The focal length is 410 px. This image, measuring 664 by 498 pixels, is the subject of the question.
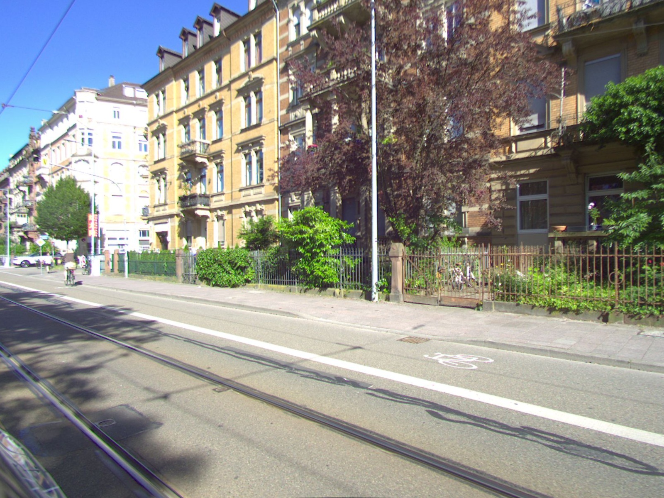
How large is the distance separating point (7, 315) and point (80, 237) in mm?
39567

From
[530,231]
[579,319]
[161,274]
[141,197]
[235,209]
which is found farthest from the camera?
[141,197]

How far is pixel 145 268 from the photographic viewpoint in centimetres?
2358

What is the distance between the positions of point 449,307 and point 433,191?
3.68 metres

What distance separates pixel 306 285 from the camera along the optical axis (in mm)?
13400

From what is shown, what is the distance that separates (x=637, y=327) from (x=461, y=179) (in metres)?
5.79

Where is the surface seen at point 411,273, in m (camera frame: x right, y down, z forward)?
(2.26, 0.67, 11.69)

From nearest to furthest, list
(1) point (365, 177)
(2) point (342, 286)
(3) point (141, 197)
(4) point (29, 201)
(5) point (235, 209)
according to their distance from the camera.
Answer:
(2) point (342, 286), (1) point (365, 177), (5) point (235, 209), (3) point (141, 197), (4) point (29, 201)

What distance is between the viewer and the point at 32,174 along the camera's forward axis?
228ft

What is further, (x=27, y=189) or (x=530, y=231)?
(x=27, y=189)

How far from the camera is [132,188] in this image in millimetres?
51799

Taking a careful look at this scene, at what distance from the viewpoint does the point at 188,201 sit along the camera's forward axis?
29.8 metres

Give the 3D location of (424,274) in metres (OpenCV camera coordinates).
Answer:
(2.37, 0.64, 10.52)

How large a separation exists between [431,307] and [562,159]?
25.2 ft

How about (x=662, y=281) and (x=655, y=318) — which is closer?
(x=655, y=318)

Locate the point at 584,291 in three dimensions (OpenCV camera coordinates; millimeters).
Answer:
(5299, 864, 8540)

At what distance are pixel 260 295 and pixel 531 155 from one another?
10.3 meters

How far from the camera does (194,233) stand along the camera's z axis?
3121 cm

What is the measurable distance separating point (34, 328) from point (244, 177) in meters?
19.0

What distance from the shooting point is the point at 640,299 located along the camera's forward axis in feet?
24.3

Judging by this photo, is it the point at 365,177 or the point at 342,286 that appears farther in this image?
the point at 365,177

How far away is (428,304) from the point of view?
10.2 metres

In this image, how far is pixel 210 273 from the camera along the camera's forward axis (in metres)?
17.4
